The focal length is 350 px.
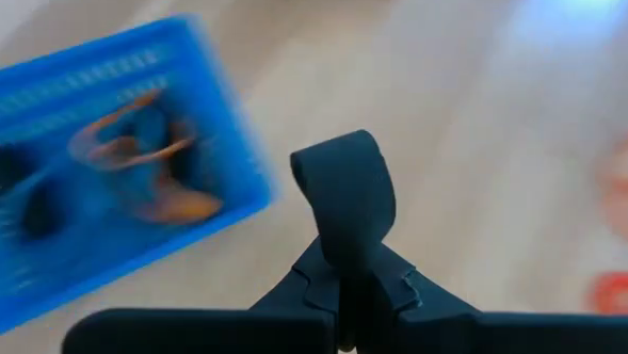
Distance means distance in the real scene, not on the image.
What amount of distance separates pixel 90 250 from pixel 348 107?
19.3 cm

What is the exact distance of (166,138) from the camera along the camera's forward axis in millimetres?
202

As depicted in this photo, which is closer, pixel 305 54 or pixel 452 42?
pixel 305 54

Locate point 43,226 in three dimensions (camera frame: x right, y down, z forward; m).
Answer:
(-0.154, 0.028, 0.190)

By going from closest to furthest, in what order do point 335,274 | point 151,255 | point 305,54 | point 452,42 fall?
point 335,274, point 151,255, point 305,54, point 452,42

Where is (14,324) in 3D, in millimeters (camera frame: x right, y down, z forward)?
(-129, 63, 143)

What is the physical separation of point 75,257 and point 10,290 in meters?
0.03

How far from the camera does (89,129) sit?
183 millimetres

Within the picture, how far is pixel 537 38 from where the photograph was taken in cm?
30.6

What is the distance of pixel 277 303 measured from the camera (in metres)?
0.06

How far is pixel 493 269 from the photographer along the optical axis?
0.838 ft

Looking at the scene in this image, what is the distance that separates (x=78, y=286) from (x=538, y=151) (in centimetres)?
32.7

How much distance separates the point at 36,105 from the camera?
0.598 ft

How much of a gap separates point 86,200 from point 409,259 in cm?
21.4

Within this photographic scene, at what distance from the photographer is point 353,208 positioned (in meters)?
0.07

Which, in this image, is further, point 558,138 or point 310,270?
point 558,138

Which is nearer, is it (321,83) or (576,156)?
(321,83)

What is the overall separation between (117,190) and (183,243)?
6.4cm

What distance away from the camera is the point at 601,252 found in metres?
0.28

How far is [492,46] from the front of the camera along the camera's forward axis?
294mm

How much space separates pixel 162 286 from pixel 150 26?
0.15 m

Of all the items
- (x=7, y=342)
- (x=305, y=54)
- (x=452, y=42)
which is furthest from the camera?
(x=452, y=42)

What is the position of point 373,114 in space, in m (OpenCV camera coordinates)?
(0.044, -0.047, 0.260)
